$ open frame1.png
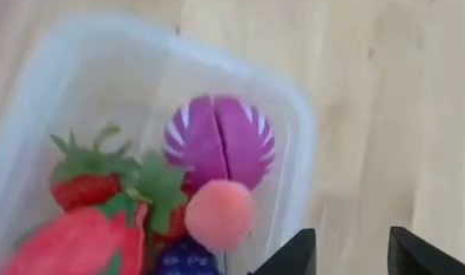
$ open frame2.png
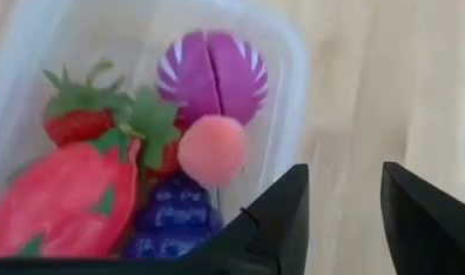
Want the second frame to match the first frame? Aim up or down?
Up
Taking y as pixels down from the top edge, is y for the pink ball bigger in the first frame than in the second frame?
Yes
